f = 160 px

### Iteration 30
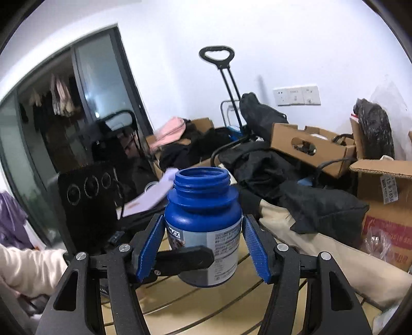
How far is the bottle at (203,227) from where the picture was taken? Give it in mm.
97

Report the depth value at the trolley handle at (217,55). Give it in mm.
824

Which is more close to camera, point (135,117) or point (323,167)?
point (323,167)


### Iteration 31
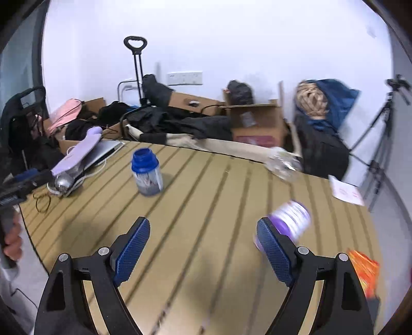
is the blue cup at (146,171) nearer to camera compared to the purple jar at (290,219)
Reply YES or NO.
NO

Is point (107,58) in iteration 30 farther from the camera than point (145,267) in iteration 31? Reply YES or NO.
YES

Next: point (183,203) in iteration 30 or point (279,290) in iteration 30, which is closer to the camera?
point (279,290) in iteration 30

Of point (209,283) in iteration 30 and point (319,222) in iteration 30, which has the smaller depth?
point (209,283) in iteration 30

